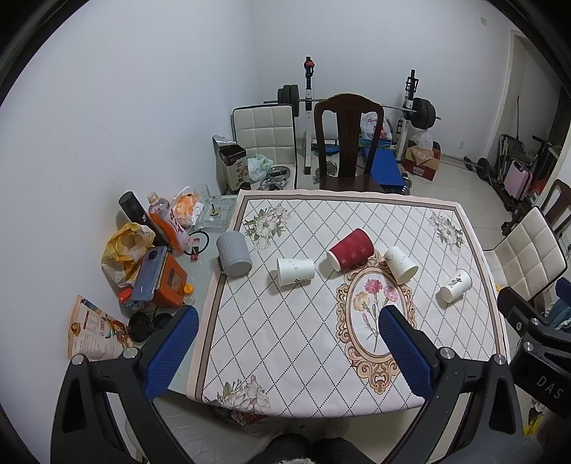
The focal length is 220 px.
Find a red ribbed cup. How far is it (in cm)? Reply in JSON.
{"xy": [355, 247], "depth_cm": 54.0}
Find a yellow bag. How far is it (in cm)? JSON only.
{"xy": [125, 248], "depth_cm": 47.1}
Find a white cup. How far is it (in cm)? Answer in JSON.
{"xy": [403, 268], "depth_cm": 50.0}
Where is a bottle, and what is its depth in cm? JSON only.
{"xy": [161, 213], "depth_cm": 52.5}
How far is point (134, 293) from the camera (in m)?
0.432
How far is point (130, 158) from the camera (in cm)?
50.4
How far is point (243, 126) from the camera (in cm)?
129.3
